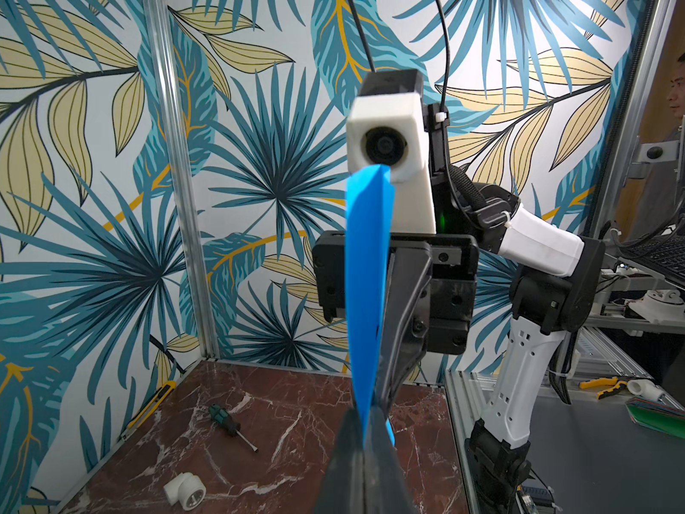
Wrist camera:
Tell me the distance from the viewpoint to the yellow utility knife at column 150, row 407. (Unit: millimeters) Return JSON.
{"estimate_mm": 732}

How far does the camera sit from the white pipe fitting at column 185, row 488 in millimeters? Return JSON.
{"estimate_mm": 524}

Between the spot at column 166, row 121 and the spot at column 480, row 96, which is nearer the lens? Return JSON.
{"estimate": "spot at column 480, row 96"}

For this image, is the screwdriver at column 227, row 422 less than 300 mm away from the camera? Return JSON.
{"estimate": false}

